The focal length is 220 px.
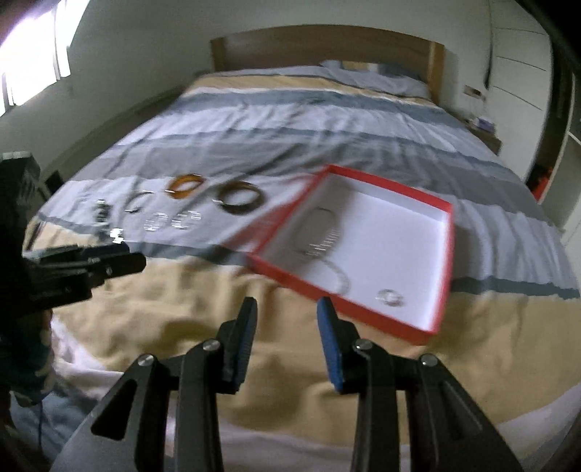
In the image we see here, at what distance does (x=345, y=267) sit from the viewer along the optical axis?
25.6 centimetres

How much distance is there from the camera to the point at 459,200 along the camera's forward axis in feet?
1.029

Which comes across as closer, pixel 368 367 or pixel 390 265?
pixel 368 367

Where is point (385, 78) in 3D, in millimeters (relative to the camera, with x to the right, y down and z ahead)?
(628, -1062, 1037)

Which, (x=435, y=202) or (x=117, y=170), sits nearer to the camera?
(x=435, y=202)

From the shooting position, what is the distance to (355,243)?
27.7 centimetres

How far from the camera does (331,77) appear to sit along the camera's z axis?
109.0 centimetres

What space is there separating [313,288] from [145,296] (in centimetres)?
20.6

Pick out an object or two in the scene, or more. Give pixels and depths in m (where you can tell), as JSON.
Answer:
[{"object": "small ring", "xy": [391, 296]}, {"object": "silver chain necklace", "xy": [321, 244]}, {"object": "amber bangle", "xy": [186, 184]}, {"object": "red box", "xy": [438, 204], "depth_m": 0.270}, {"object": "wooden headboard", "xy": [326, 44]}, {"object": "dark bangle", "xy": [240, 197]}]

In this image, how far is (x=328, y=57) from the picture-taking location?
1.184m

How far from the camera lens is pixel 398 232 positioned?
281mm

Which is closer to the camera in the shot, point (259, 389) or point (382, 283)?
point (259, 389)

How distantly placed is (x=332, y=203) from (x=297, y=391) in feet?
0.846

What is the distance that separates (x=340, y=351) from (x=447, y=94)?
2043 millimetres

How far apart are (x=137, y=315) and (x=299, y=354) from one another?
18.7cm

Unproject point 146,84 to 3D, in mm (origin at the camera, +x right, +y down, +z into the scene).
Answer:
(-1164, -1328, 1206)

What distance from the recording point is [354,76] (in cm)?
109.0

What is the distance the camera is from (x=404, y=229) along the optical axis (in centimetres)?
28.4
